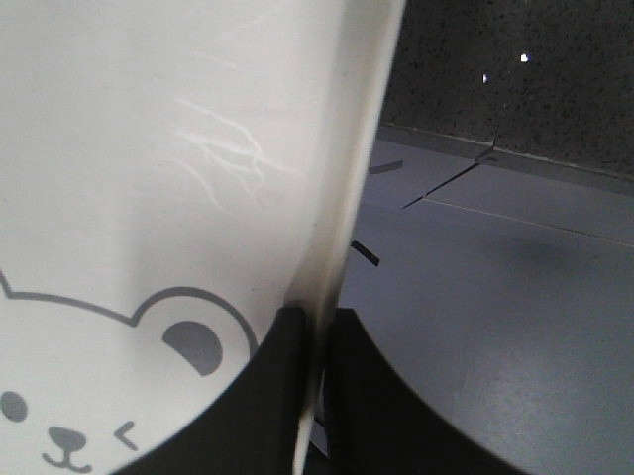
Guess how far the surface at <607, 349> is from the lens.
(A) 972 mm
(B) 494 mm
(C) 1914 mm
(A) 972 mm

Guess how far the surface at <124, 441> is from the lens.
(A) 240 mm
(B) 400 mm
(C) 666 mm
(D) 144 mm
(D) 144 mm

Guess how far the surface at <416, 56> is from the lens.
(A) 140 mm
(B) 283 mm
(B) 283 mm

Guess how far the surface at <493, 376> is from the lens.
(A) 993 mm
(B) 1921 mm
(A) 993 mm

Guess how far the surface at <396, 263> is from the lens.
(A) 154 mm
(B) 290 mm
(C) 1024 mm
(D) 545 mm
(C) 1024 mm

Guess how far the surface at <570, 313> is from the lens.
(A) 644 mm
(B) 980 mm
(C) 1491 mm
(B) 980 mm

